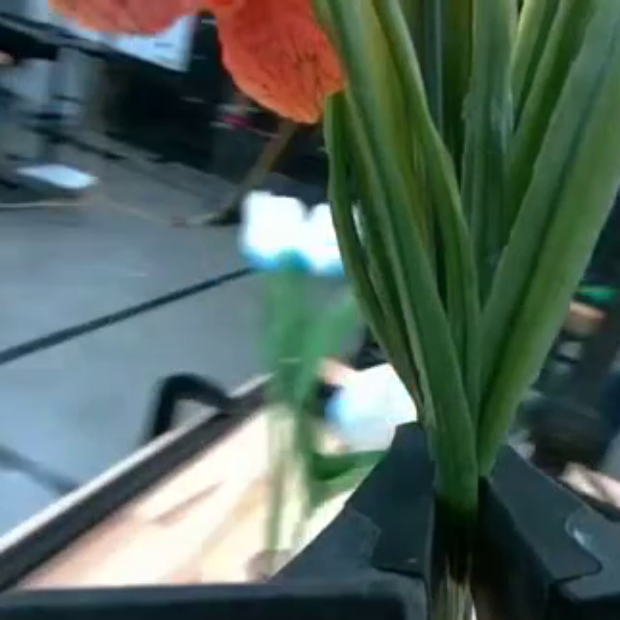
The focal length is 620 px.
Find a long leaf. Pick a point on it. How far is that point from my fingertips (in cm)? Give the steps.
Where the fingertips would meet: pixel (450, 460), depth ≈ 11.0 cm
Long leaf: pixel (619, 66), depth ≈ 7.7 cm
Forward = object depth − fingertip depth = 7.7 − 11.0 = -3.3 cm
Right of the fingertips ≈ 1.8 cm
Down from the fingertips ≈ -5.5 cm
Straight-line distance = √(forward² + right² + down²) = √((-3.3)² + 1.8² + (-5.5)²) = 6.7 cm
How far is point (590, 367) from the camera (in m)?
0.724
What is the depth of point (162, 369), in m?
2.546
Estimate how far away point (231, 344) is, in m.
2.956
